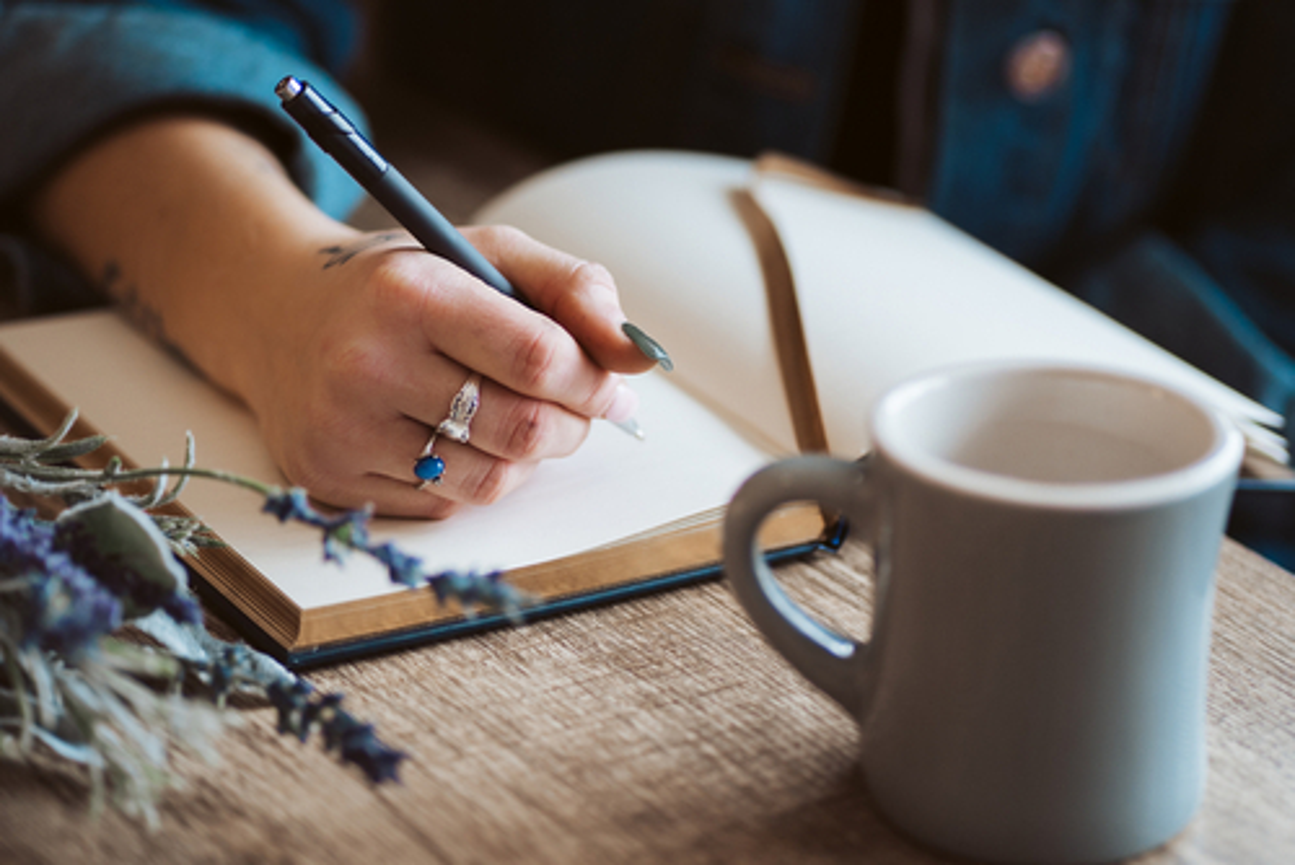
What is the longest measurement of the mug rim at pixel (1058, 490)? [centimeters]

I'd put the mug rim at pixel (1058, 490) at 7.9 cm.

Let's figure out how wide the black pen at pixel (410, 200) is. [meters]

The black pen at pixel (410, 200): about 0.009 m.

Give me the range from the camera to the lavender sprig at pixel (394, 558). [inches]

About 16.4 in from the camera.

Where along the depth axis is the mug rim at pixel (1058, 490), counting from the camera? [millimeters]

The mug rim at pixel (1058, 490) sits about 387 mm away.

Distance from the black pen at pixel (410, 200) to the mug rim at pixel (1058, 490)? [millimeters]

The distance is about 211 mm.

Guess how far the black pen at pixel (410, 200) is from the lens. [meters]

0.510 m.

